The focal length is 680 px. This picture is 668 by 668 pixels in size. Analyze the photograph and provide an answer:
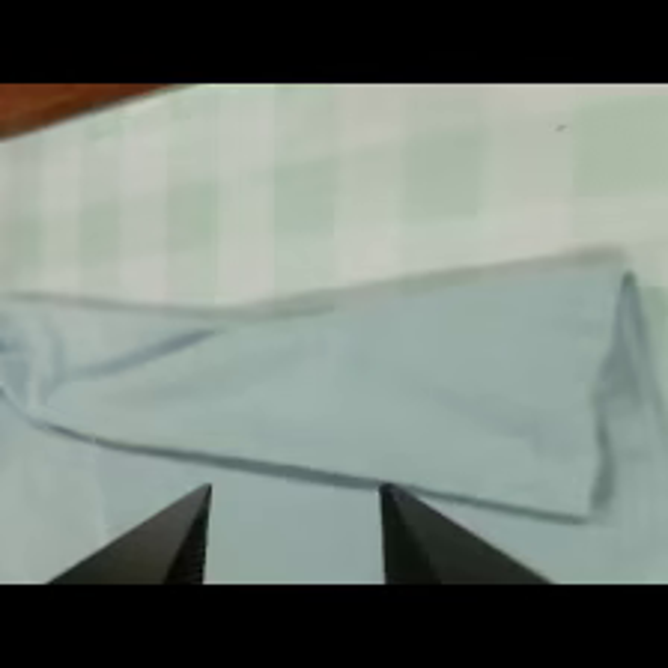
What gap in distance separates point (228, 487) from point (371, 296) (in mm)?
140

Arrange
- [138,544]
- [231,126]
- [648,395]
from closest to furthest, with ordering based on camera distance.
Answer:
[138,544], [648,395], [231,126]

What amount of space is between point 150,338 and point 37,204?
14.8 cm

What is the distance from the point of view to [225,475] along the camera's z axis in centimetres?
39.8

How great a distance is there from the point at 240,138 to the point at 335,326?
0.414 ft

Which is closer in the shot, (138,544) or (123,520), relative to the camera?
(138,544)

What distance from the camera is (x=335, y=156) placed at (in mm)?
357

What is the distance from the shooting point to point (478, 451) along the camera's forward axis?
31.8cm

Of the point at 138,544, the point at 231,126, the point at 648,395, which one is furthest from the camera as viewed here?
the point at 231,126

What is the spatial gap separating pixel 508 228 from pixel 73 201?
29.8 centimetres

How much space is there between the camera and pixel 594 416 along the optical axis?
290mm

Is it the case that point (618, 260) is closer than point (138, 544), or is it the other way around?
point (138, 544)

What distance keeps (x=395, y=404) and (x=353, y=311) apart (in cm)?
5.2

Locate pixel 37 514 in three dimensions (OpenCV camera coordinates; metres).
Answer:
(-0.181, 0.103, 0.491)

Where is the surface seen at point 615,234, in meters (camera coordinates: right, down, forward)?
(0.136, -0.057, 0.286)

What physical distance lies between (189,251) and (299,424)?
0.128m

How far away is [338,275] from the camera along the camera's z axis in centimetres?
35.5

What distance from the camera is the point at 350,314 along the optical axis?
13.85 inches

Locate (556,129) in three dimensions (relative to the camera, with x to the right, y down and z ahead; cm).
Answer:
(11.6, -10.5, 29.9)

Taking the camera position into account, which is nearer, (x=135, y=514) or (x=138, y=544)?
(x=138, y=544)

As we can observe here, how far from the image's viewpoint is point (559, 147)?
298 mm

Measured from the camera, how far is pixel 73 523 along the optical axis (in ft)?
1.544

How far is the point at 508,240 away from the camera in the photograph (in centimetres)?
30.8
